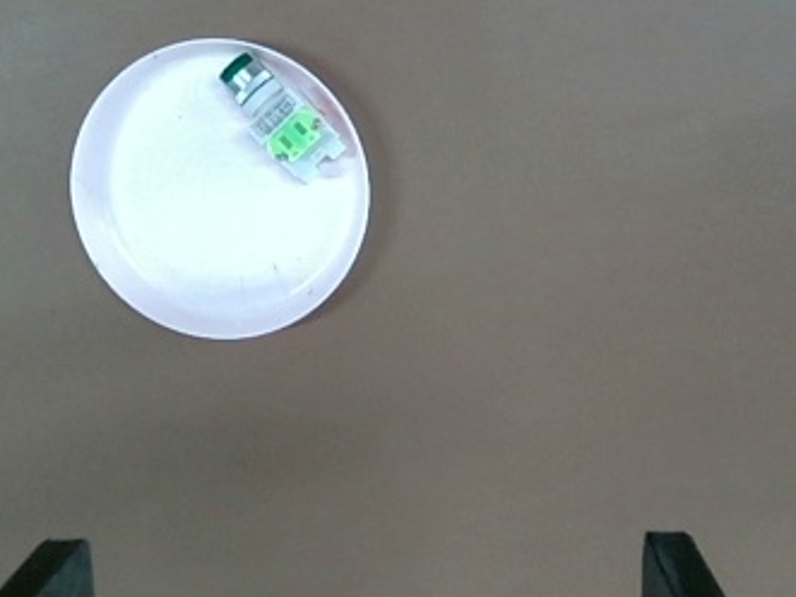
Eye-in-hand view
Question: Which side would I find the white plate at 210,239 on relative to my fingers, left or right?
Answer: Left.

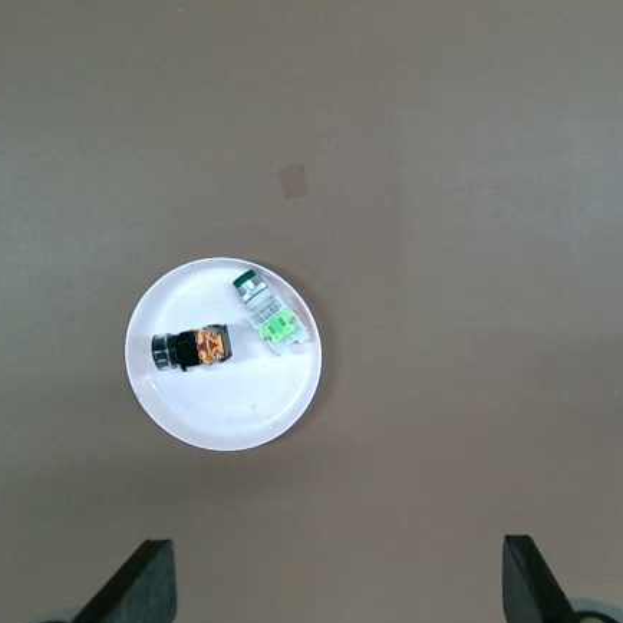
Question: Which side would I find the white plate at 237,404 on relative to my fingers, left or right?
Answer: Left.

